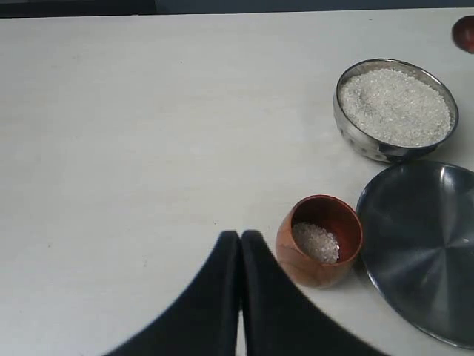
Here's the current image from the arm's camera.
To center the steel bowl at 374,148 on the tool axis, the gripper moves 6.0 inches to the right and 2.2 inches down.
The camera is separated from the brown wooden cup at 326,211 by 14.0 inches.
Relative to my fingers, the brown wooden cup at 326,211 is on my right.
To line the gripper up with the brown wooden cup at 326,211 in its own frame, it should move 3.4 inches to the right and 3.9 inches down.
